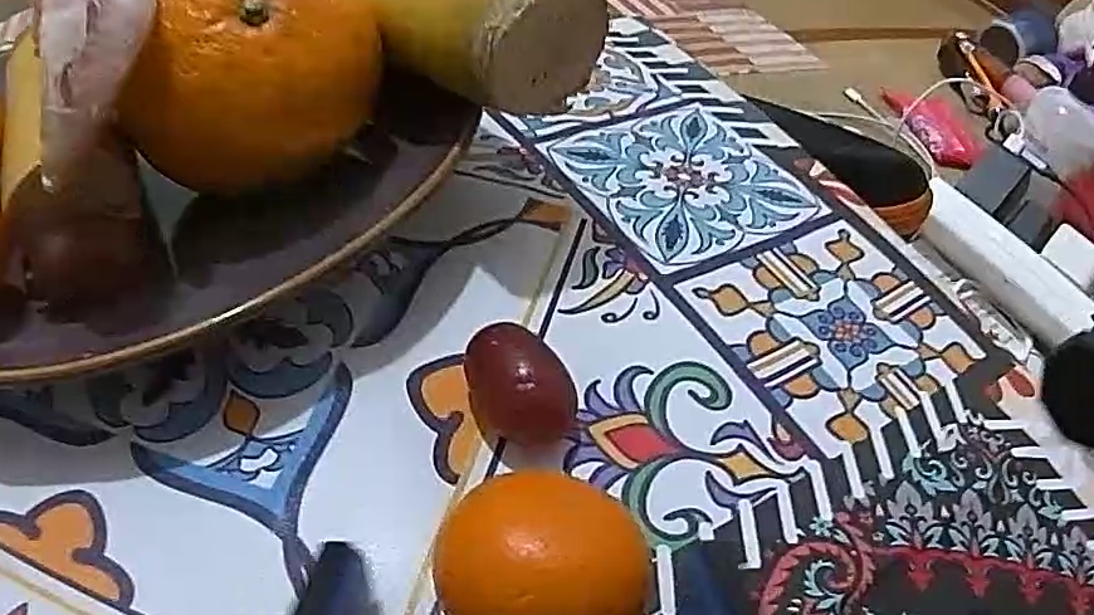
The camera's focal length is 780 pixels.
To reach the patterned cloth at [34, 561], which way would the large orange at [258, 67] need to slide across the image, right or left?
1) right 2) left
2
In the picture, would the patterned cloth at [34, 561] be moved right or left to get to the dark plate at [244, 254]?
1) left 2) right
2
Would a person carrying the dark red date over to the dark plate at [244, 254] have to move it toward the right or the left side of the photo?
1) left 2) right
1
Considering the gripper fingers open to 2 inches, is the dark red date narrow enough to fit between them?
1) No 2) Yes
2
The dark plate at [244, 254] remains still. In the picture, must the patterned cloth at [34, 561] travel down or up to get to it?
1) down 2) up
2
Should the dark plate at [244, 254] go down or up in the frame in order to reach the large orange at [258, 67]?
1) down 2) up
2
